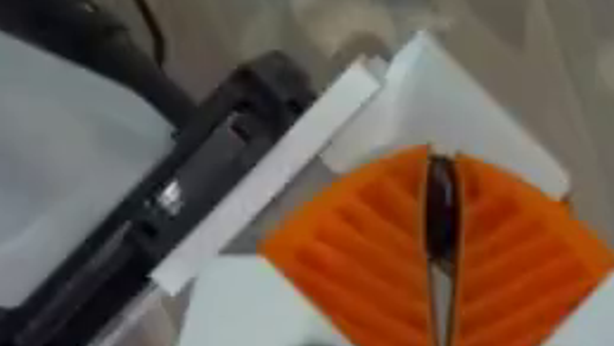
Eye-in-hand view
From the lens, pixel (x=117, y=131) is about 20.1 centimetres away.
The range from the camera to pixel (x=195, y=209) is 21.4 centimetres.
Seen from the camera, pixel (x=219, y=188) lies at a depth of 21.2 centimetres.
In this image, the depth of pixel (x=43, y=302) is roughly 22.5 centimetres.
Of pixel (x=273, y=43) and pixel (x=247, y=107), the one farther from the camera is pixel (x=273, y=43).
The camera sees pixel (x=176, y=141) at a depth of 21.3 centimetres.
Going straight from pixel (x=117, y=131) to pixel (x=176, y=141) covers 1.6 centimetres.
